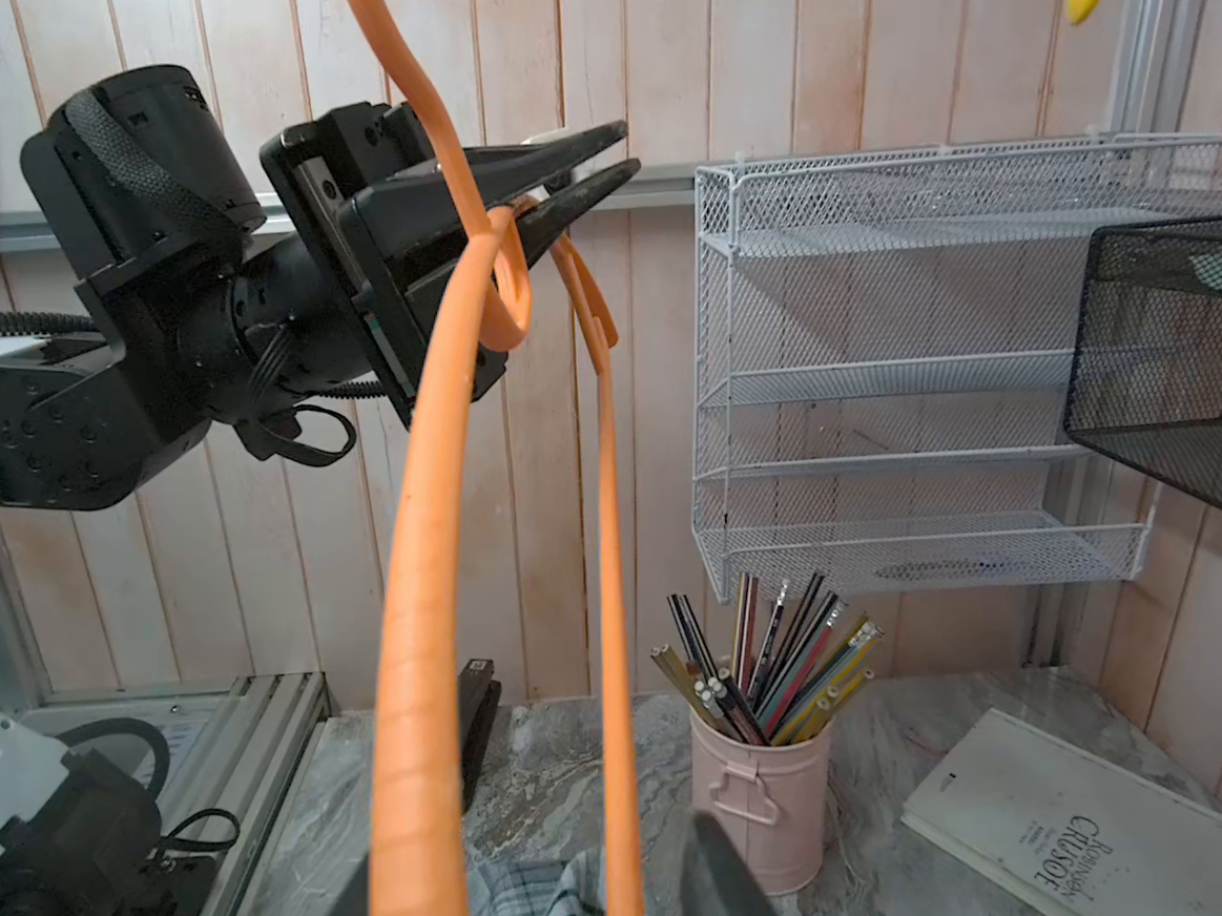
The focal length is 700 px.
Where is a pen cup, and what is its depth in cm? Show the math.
Position in the image: (761, 789)
Endpoints: (692, 802), (823, 811)
Size in pixels = √((823 - 692)² + (811 - 802)²) = 131 px
True size ≈ 8.8 cm
Distance from the camera = focal length · true size / size in pixels = 700 · 8.8 / 131 = 47.0 cm
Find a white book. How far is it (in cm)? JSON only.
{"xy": [1209, 907], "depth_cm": 43.1}
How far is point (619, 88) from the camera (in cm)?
57.3
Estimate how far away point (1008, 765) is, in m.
0.544
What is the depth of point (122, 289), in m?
0.255
